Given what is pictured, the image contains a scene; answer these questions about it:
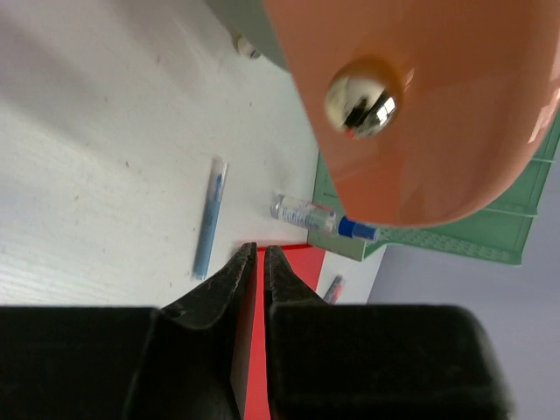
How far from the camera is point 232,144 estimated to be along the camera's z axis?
13.61 inches

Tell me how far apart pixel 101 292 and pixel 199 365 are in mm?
245

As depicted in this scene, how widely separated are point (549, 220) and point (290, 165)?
0.749 meters

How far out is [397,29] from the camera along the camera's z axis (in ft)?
0.424

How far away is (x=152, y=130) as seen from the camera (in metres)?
0.269

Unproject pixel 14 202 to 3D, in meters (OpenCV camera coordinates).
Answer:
(-0.157, -0.007, 0.205)

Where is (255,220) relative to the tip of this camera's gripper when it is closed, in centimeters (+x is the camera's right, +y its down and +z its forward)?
(-1.6, -0.8, 25.7)

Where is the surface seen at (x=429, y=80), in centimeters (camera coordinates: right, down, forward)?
(6.2, -5.3, 13.6)

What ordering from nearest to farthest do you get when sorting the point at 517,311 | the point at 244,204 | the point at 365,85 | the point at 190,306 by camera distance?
the point at 190,306
the point at 365,85
the point at 244,204
the point at 517,311

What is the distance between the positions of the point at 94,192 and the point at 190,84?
119 mm

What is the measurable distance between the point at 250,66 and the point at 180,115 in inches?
3.91

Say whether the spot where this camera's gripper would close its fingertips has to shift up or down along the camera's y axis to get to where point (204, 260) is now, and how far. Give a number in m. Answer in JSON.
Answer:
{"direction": "down", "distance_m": 0.030}

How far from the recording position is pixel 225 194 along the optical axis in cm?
35.4

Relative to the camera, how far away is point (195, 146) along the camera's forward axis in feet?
1.011

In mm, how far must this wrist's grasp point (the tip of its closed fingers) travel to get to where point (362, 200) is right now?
84

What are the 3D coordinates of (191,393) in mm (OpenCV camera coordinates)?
(-14, 30, 57)

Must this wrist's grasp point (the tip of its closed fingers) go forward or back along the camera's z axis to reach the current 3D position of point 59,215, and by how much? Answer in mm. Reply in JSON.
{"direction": "forward", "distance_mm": 79}

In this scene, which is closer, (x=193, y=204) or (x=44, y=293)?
(x=44, y=293)

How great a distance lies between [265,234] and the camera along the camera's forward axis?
0.430m

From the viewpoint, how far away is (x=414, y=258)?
92.8 centimetres

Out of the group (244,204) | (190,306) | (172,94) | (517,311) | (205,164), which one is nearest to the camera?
(190,306)

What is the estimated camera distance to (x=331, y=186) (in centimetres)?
48.4

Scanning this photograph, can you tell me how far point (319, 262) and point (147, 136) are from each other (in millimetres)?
374

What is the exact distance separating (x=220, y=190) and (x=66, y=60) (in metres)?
0.168

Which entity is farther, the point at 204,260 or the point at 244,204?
the point at 244,204

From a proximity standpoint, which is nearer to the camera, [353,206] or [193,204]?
[353,206]

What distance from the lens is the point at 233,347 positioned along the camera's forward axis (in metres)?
0.093
